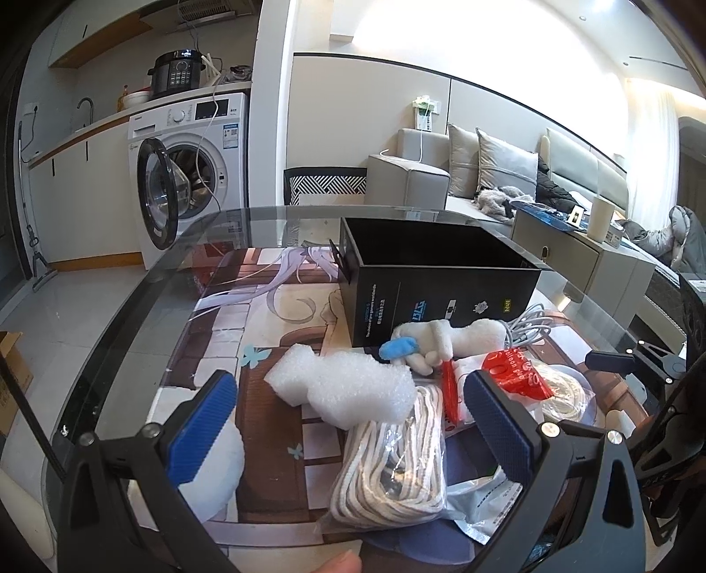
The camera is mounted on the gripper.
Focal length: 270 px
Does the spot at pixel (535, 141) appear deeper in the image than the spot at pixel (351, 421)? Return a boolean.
true

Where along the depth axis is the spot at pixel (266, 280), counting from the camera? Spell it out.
thirty centimetres

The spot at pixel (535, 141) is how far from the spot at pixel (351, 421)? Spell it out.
two hundred forty-three centimetres

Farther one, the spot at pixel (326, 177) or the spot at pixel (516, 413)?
the spot at pixel (326, 177)

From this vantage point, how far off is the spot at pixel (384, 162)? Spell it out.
one hundred twenty-three centimetres

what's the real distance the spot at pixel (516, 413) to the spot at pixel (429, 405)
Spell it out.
eight centimetres

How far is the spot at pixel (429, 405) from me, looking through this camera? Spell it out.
fifteen centimetres

